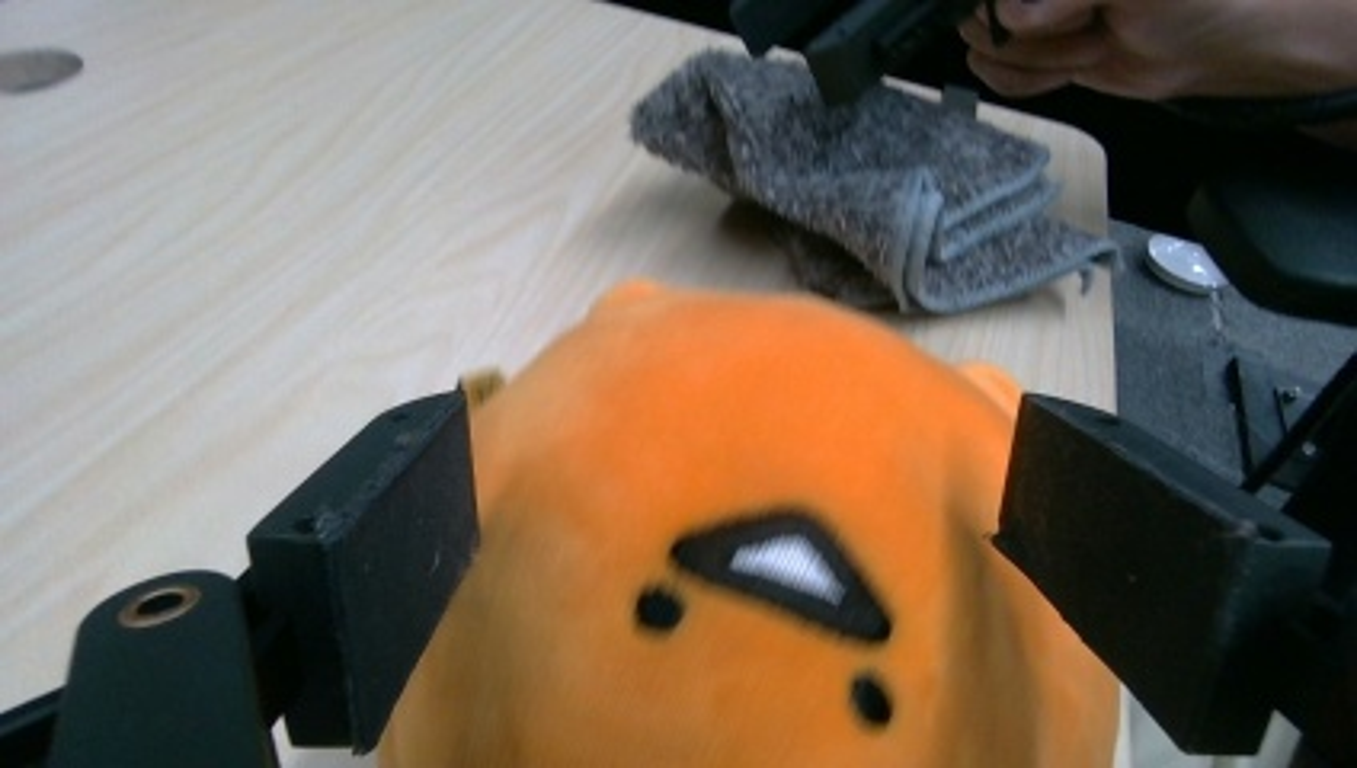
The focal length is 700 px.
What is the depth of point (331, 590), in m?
0.062
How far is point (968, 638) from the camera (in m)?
0.093
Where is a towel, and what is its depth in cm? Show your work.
Pixel: (894, 158)
Edges: (631, 125), (1095, 261)
Span in pixels = √((1095 − 631)² + (261 − 125)²) = 484 px
Actual span ≈ 19.4 cm
Depth = focal length × actual span / span in pixels = 700 × 19.4 / 484 = 28.1 cm
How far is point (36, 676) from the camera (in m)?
0.163
